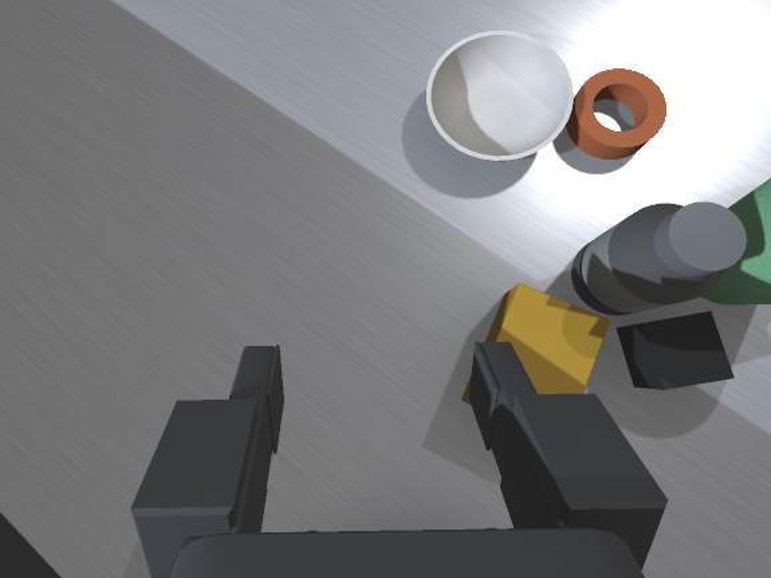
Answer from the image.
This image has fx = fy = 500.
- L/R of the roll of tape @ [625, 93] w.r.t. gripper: Right.
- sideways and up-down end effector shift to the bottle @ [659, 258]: Right by 5 inches, then up by 0 inches.
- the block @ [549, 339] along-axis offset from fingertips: 3 inches.
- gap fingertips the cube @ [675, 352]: 7 inches.
